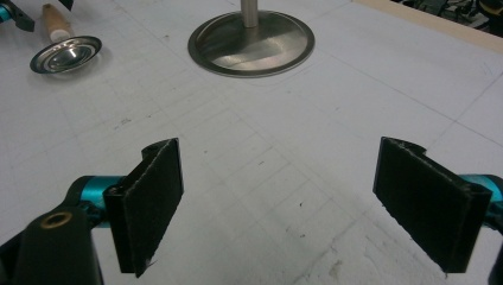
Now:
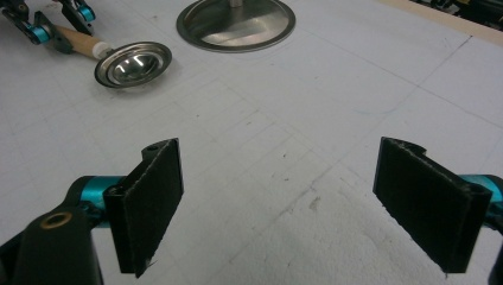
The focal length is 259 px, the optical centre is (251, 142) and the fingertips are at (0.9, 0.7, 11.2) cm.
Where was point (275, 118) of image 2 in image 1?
[291, 156]
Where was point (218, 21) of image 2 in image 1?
[232, 42]
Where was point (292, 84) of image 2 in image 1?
[310, 116]
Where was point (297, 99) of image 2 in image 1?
[316, 134]
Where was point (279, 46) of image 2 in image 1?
[296, 71]
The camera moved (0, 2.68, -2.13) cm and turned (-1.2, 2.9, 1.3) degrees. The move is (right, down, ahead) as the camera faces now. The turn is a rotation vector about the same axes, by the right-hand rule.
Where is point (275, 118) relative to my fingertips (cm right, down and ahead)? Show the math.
Match in image 1: (291, 156)
Lens distortion: small
Without the rotation = (291, 156) rotated by (1.2, -2.9, -1.3) degrees = (278, 150)
Disparity in y = 150 − 118 = 32 px
Pixels from centre = 150 − 142 = 8 px
Depth = (focal length × move down − pixels from centre × move ahead) ÷ disparity = (259 × 2.68 − 8 × (-2.13)) ÷ 32 = (694.12 − (-17.04)) ÷ 32 = 711.16 ÷ 32 = 22.2 cm
Right of the camera = (x − centre x) × depth ÷ focal length = (275 − 251) × 22.2 ÷ 259 = 2.1 cm
Down from the camera = (y − centre y) × depth ÷ focal length = (118 − 142) × 22.2 ÷ 259 = -2.1 cm
From the fingertips = (right, down, depth) − fingertips = (2.1, -2.1, 22.2) − (0.9, 0.7, 11.2) = (1.2, -2.8, 11.0) cm
Would the fingertips close on that exact spot? no
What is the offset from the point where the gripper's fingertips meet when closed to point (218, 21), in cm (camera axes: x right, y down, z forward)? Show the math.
Match in image 1: (232, 42)
Lens distortion: small
Without the rotation = (232, 42) rotated by (1.2, -2.9, -1.3) degrees = (216, 36)
Disparity in y = 36 − 21 = 15 px
Pixels from centre = 36 − 142 = -106 px
Depth = (focal length × move down − pixels from centre × move ahead) ÷ disparity = (259 × 2.68 − (-106) × (-2.13)) ÷ 15 = (694.12 − 225.78) ÷ 15 = 468.34 ÷ 15 = 31.2 cm
Right of the camera = (x − centre x) × depth ÷ focal length = (218 − 251) × 31.2 ÷ 259 = -4.0 cm
Down from the camera = (y − centre y) × depth ÷ focal length = (21 − 142) × 31.2 ÷ 259 = -14.6 cm
From the fingertips = (right, down, depth) − fingertips = (-4.0, -14.6, 31.2) − (0.9, 0.7, 11.2) = (-4.9, -15.3, 20.0) cm
Would the fingertips close on that exact spot? no
